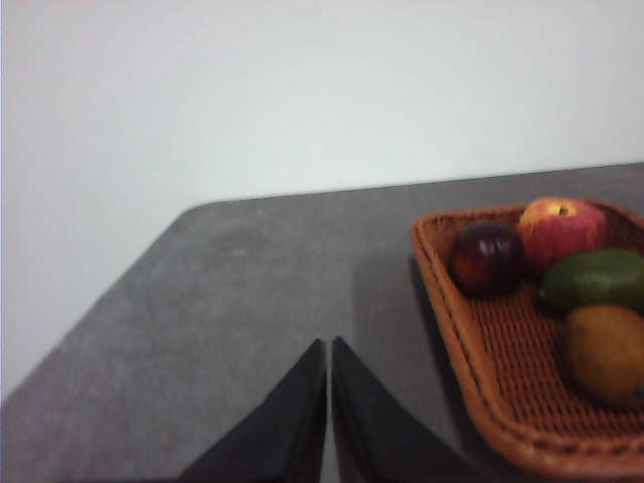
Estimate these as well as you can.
### Tell me how far into the scene the dark purple fruit seen at x=485, y=258 sits, measured from the camera.
about 37.2 centimetres

### How much farther than the surface at x=459, y=320 is the red apple seen at x=558, y=229 from the camera?
about 8.1 centimetres

### Estimate the distance between the camera and the brownish-orange fruit seen at x=604, y=354.
about 26.4 centimetres

### Who's farther from the camera here, the surface at x=38, y=46 or the green fruit seen at x=595, y=279?
the surface at x=38, y=46

### Which one is closer up, the surface at x=579, y=300 or the surface at x=96, y=16?
the surface at x=579, y=300

